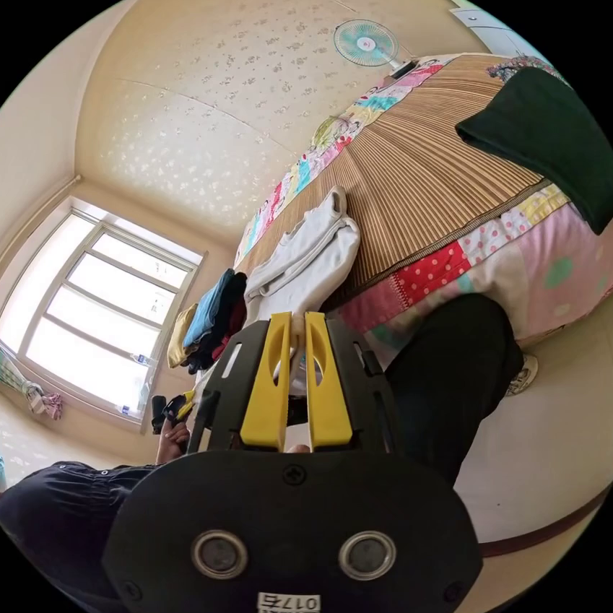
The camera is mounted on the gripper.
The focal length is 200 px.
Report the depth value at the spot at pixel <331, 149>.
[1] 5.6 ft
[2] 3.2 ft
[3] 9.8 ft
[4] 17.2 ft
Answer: 2
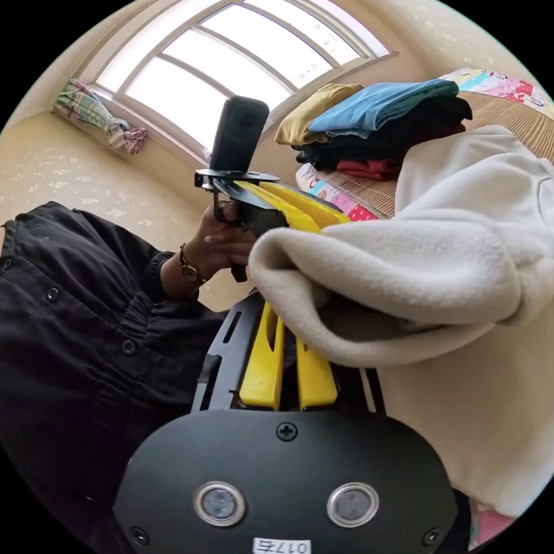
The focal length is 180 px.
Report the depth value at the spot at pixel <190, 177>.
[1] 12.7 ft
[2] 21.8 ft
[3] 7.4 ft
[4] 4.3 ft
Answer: 4
